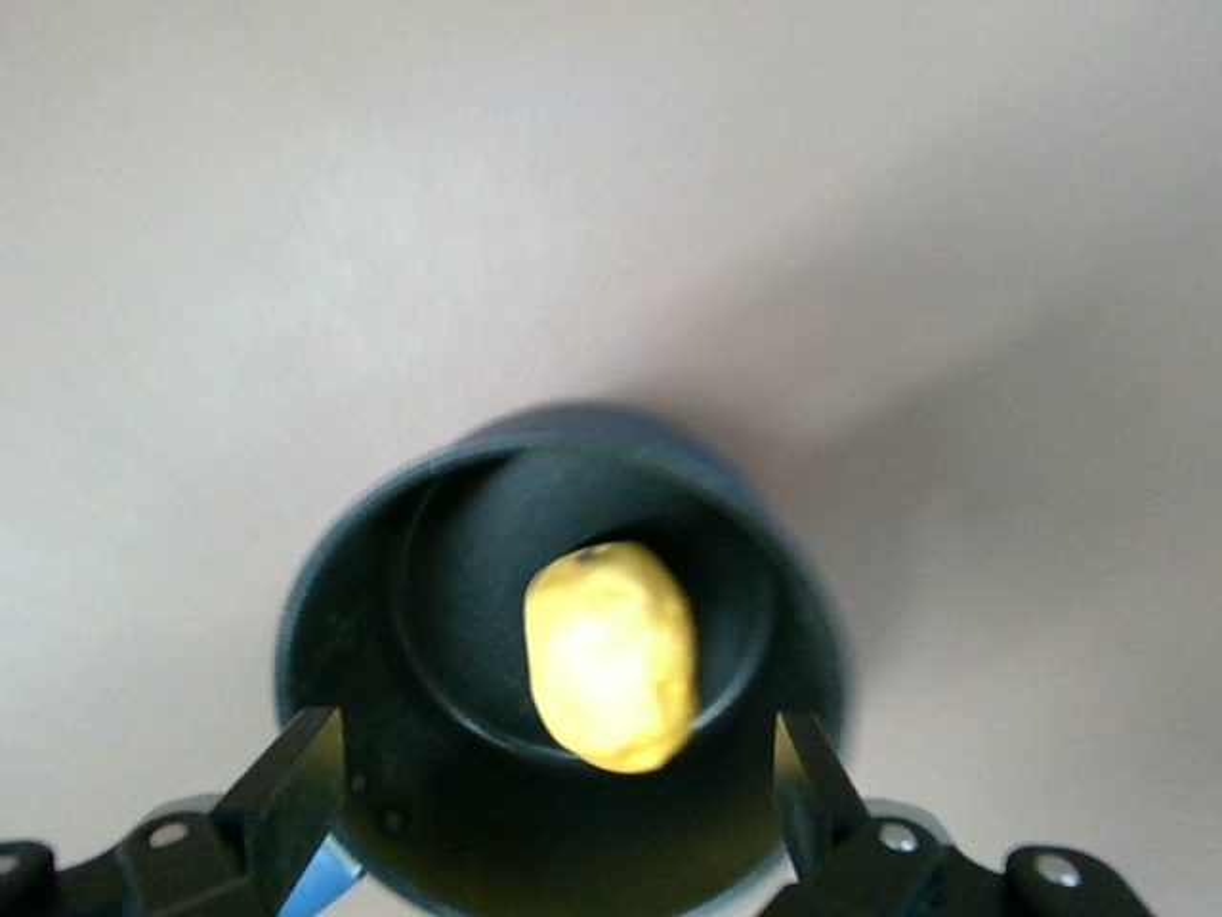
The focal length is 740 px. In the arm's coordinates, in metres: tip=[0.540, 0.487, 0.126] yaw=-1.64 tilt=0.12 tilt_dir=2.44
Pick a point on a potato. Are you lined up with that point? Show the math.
Potato: pixel (611, 656)
Where the gripper would land: (599, 587)
Gap right in the picture ≈ 0.004 m
Gap up in the picture ≈ -0.021 m
Picture right, in the arm's axes = (cos(yaw), sin(yaw)) = (cos(-1.64), sin(-1.64)) = (-0.069, -0.998)
Picture up, in the arm's axes = (-sin(yaw), cos(yaw)) = (0.998, -0.069)
Move = gap right × picture right + gap up × picture up = 0.004 × (-0.069, -0.998) + (-0.021) × (0.998, -0.069) = (-0.021, -0.003) m
Target = tip + move = (0.540, 0.487) + (-0.021, -0.003) = (0.519, 0.484) m
Length of the move = √((-0.021)² + (-0.003)²) = 0.021 m
Lined up (within 0.02 m)? 0.021 ≥ 0.02, so no
